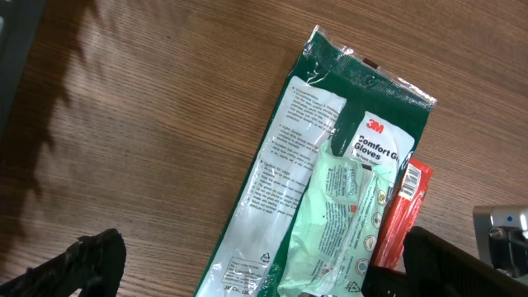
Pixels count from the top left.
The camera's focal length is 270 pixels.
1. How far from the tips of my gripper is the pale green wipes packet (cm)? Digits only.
12.0
